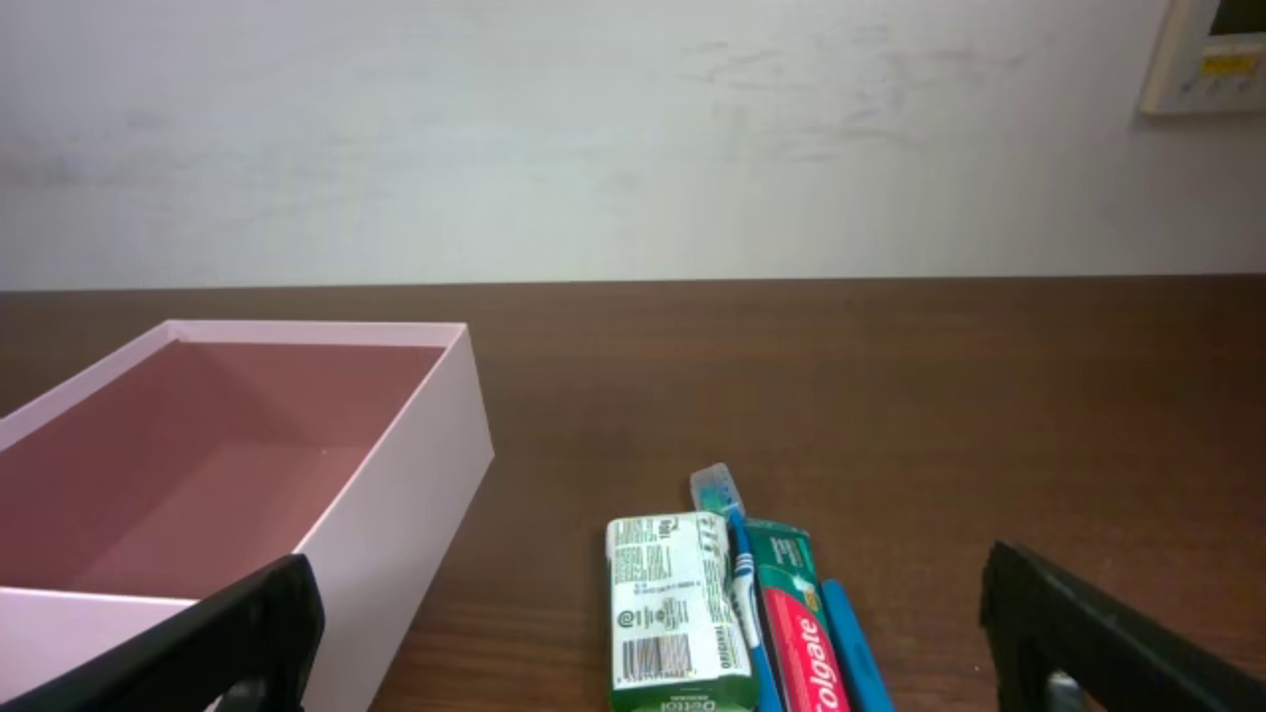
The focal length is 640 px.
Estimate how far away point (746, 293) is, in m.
0.598
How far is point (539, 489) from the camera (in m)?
0.375
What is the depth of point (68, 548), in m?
0.327
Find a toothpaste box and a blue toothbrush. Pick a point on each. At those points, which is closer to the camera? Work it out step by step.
Toothpaste box: at (794, 616), depth ≈ 26.9 cm
Blue toothbrush: at (715, 491), depth ≈ 34.6 cm
Compare the depths: 26.9 < 34.6
Closer to the camera: toothpaste box
